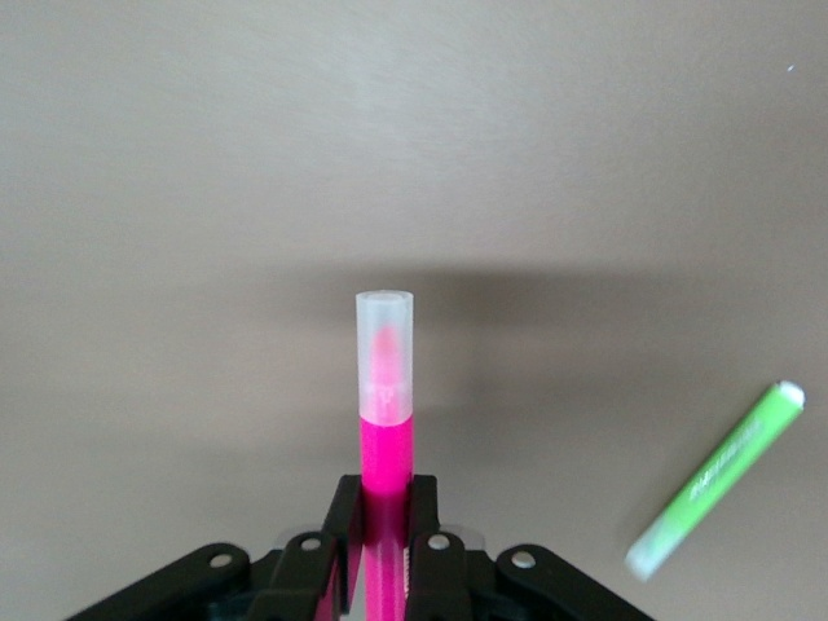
the green pen real-world length - 0.14 m
point-to-point distance the pink marker @ column 383, row 311–the green pen @ column 780, row 404 - 0.23 m
farther one between the pink marker and the green pen - the green pen
